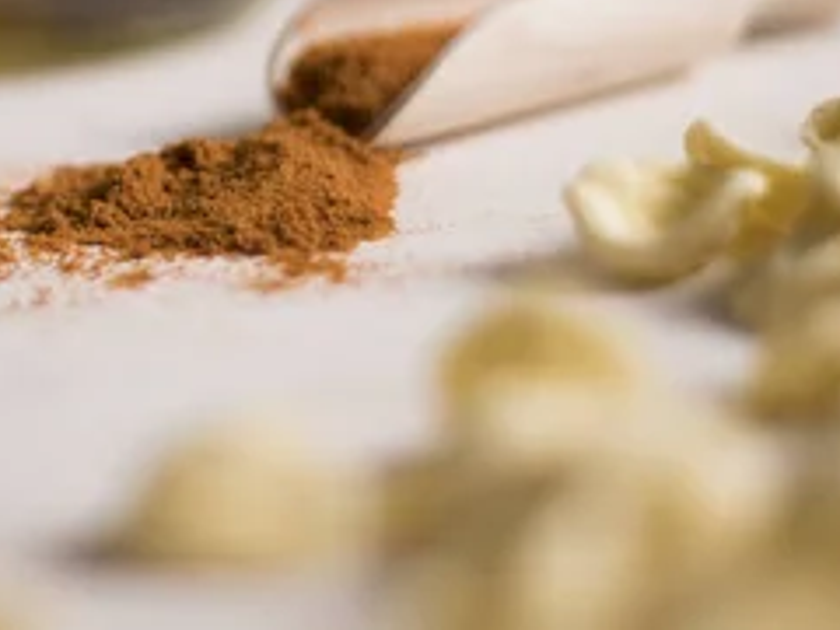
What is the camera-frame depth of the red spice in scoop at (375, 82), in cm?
42.8
